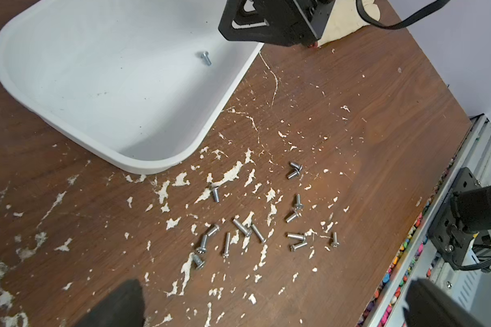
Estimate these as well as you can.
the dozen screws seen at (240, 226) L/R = Left.
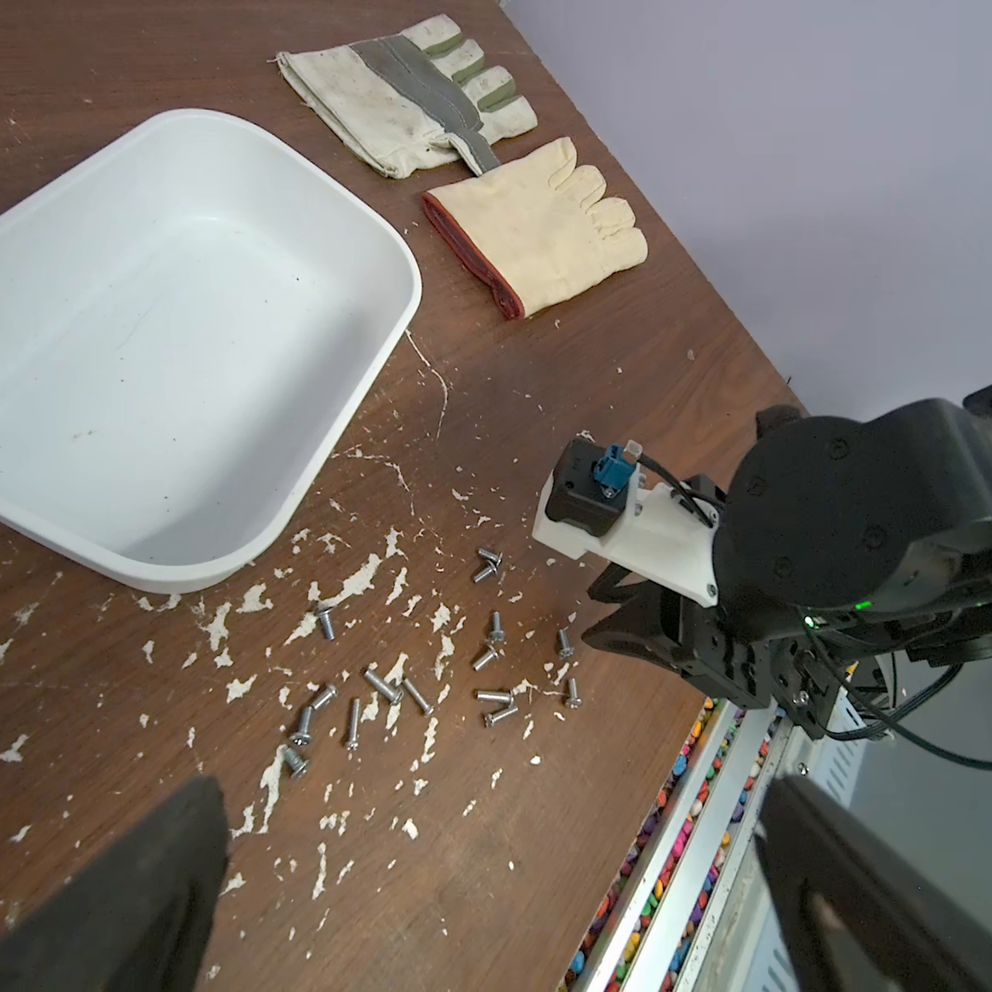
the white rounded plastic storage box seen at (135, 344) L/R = Left.
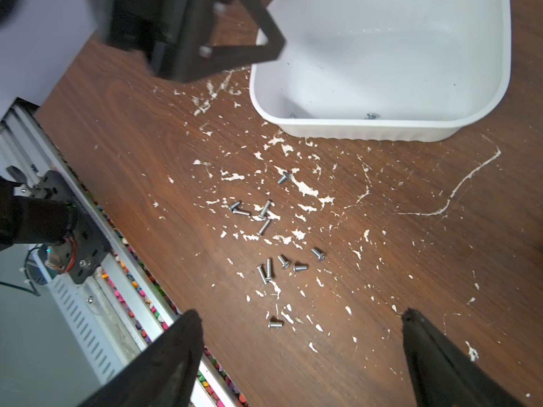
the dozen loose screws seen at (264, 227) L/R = Left.
